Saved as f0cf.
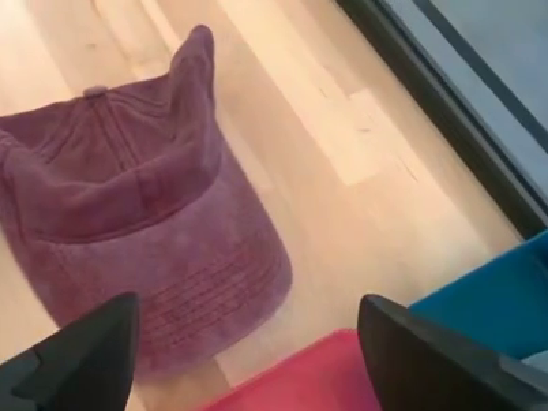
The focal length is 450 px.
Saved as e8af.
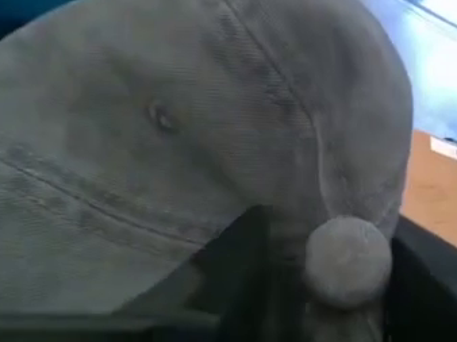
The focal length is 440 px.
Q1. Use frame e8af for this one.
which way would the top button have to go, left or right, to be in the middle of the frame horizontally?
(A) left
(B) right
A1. (A) left

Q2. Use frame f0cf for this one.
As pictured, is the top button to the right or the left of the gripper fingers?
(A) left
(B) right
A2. (A) left

